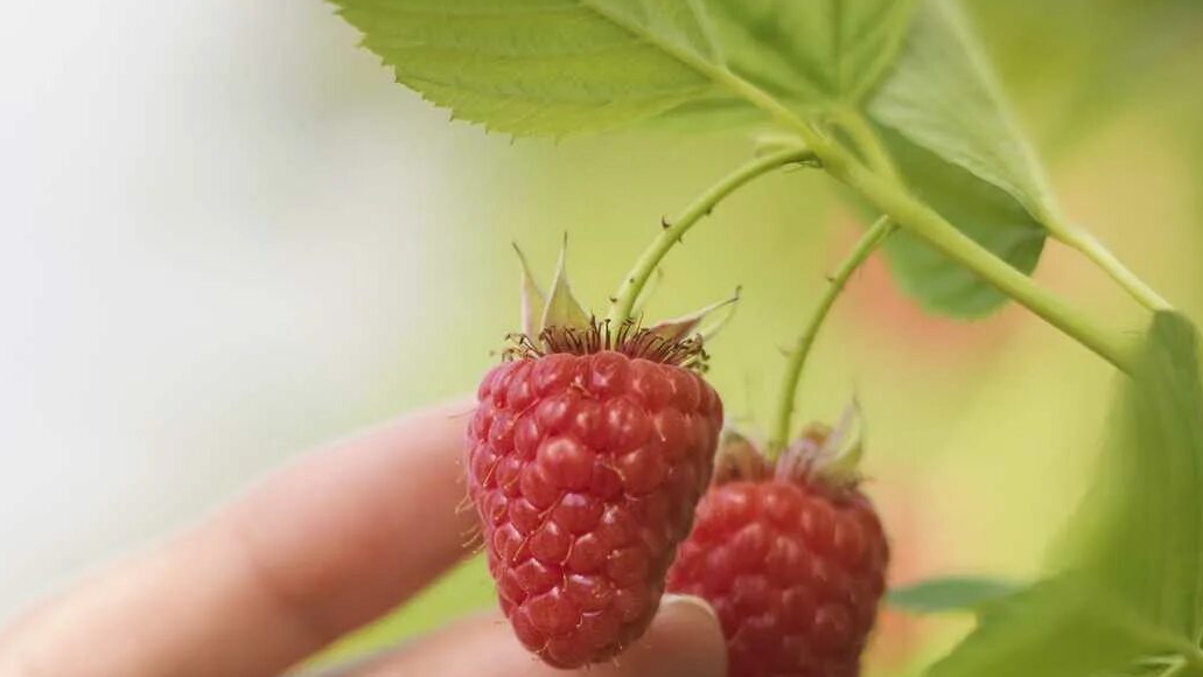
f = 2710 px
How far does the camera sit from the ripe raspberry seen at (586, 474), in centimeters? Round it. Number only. 20
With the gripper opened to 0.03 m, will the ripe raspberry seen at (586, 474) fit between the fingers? yes
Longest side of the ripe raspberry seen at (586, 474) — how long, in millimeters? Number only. 25
